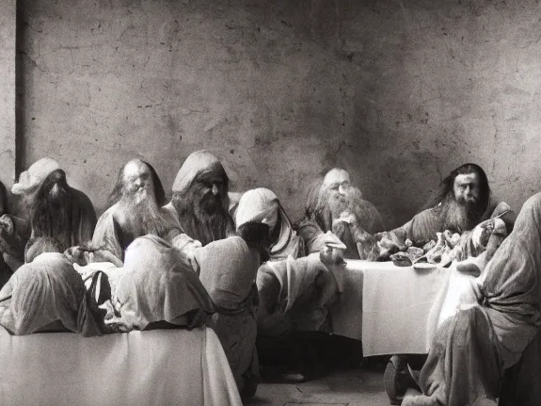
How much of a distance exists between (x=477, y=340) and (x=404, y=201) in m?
3.90

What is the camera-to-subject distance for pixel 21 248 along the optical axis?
28.1 feet

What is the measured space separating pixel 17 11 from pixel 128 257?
483 centimetres

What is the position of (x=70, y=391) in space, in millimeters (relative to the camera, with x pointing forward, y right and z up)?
(5519, -914, -865)

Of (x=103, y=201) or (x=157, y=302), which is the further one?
(x=103, y=201)

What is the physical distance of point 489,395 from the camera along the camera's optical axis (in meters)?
6.30

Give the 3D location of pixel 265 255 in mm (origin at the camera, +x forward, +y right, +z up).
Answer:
(6917, -24, -309)

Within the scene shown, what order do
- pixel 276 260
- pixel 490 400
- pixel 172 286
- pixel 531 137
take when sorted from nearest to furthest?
pixel 172 286 → pixel 490 400 → pixel 276 260 → pixel 531 137

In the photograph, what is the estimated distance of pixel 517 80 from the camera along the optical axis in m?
9.75

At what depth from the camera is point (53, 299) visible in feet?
17.4

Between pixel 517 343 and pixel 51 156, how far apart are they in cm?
508

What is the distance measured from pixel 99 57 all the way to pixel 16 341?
198 inches

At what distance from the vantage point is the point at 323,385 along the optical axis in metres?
7.40

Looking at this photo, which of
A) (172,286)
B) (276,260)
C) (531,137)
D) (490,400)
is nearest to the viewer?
(172,286)

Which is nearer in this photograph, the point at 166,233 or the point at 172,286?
the point at 172,286

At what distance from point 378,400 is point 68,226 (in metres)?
2.97

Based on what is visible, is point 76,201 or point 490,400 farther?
point 76,201

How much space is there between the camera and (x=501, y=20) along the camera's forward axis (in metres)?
9.77

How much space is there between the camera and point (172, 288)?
5.33 metres

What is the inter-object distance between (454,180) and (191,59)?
107 inches

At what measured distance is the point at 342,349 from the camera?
8171mm

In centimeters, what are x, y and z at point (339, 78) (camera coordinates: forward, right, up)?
(1008, 59, 107)

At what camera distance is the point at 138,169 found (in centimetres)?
898
